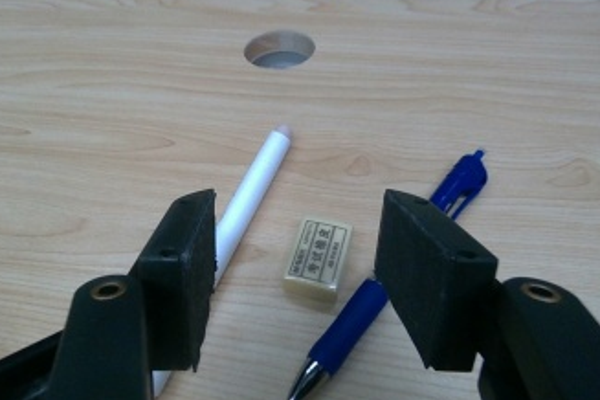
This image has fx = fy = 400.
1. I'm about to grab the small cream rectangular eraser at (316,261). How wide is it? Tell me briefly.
Just about 2.1 centimetres.
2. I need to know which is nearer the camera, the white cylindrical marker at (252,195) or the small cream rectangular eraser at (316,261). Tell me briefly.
The small cream rectangular eraser.
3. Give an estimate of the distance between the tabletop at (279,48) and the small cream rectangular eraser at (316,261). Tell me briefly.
roughly 19.6 centimetres
